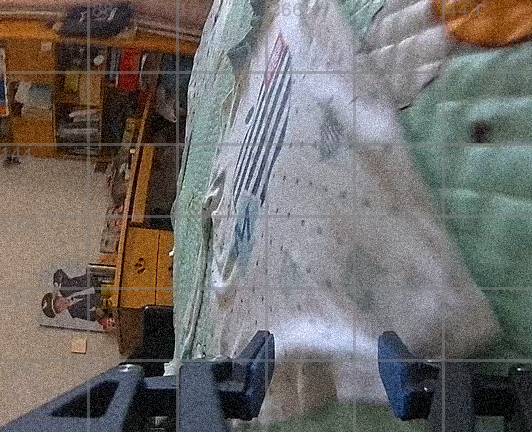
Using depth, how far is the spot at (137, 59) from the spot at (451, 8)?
That's roughly 8.1 feet.
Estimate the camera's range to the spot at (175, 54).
About 7.6 feet from the camera.
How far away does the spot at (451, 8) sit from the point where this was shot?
About 0.4 feet.
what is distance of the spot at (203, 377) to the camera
Approximately 0.3 feet.
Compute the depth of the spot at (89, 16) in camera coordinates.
7.0 feet, roughly.
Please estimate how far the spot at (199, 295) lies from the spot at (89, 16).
Roughly 7.3 feet in a straight line.
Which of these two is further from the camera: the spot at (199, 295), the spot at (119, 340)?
The spot at (119, 340), I'd say.
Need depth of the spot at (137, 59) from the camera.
Depth: 7.4 feet.
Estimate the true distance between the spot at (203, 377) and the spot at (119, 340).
About 6.9 feet apart.
